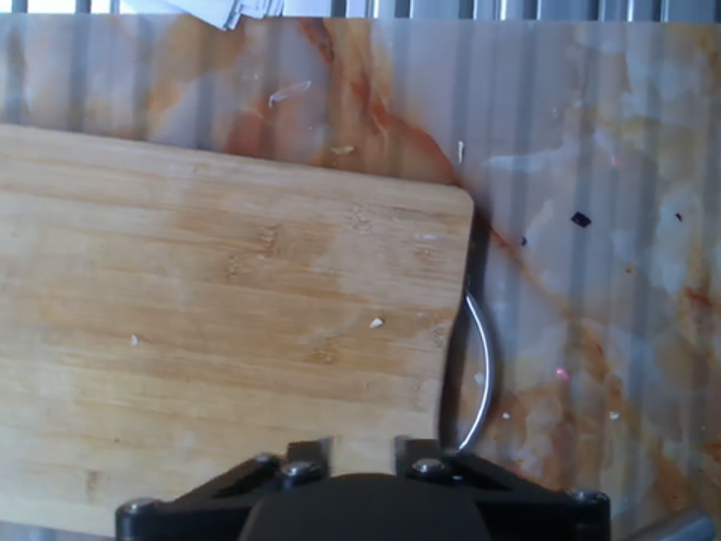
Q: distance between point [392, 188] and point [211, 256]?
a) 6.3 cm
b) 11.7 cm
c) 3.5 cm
b) 11.7 cm
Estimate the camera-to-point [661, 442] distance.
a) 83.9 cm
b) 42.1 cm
b) 42.1 cm
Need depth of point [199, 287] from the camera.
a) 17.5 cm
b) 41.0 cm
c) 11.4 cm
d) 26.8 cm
b) 41.0 cm
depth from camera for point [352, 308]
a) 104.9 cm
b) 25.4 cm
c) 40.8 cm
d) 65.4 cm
c) 40.8 cm
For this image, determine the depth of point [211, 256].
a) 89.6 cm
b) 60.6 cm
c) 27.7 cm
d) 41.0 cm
d) 41.0 cm
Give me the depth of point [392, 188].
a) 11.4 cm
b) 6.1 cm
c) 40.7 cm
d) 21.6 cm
c) 40.7 cm
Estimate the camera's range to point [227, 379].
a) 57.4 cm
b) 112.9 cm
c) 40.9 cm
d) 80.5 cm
c) 40.9 cm
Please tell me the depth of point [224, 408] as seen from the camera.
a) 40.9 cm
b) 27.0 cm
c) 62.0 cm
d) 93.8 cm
a) 40.9 cm
